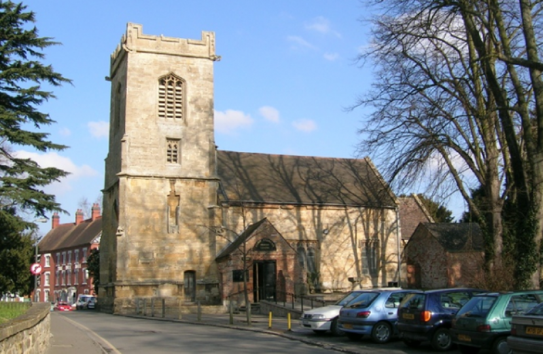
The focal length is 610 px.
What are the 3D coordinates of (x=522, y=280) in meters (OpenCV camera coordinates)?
(8.59, 3.53, 20.84)

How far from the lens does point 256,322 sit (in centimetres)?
2770

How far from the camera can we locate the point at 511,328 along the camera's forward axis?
12039mm

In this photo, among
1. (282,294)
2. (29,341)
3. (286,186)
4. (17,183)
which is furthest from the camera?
(286,186)

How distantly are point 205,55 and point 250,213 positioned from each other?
1094 centimetres

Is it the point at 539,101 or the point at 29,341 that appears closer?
the point at 29,341

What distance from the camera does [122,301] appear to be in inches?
1427

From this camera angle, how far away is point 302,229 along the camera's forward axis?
41250mm

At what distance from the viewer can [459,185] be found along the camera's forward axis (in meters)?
24.2

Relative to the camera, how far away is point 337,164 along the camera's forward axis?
1855 inches

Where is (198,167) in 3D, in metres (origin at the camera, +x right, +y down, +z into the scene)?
(-4.72, -0.61, 39.38)

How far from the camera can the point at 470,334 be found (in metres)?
14.1

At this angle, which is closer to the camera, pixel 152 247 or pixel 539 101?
pixel 539 101

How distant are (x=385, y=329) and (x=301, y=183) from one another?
2523 cm

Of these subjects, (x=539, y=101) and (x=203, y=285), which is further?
(x=203, y=285)

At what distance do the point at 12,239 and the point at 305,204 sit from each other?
60.8 ft

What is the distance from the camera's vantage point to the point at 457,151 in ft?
78.1

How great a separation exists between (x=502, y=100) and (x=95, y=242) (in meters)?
59.2

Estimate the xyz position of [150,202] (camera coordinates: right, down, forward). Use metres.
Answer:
(-7.56, 1.61, 37.91)

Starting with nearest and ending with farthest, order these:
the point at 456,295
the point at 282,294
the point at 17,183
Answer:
the point at 456,295 < the point at 17,183 < the point at 282,294

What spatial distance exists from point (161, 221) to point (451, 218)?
34082mm

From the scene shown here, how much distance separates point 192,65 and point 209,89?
188 cm

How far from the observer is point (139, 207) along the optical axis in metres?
37.6
